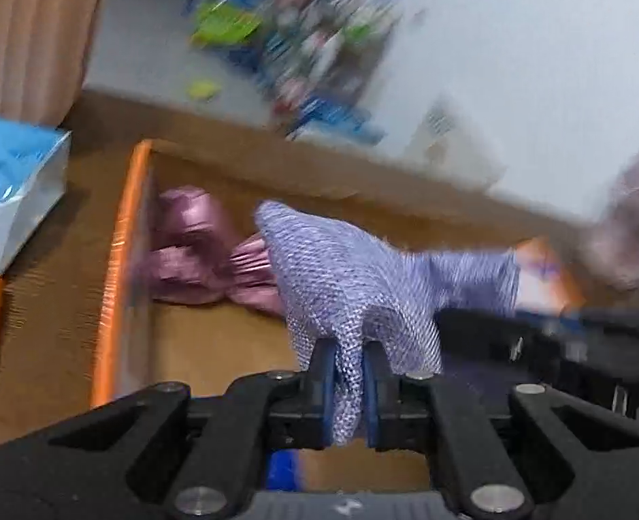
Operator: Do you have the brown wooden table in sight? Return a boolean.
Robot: True
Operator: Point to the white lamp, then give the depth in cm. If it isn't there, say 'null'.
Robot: null
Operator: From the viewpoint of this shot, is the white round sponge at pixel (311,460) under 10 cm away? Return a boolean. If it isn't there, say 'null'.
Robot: null
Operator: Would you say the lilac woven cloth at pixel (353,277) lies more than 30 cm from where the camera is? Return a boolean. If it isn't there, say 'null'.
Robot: False
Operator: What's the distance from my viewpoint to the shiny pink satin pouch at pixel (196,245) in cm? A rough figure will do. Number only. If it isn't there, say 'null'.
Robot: 28
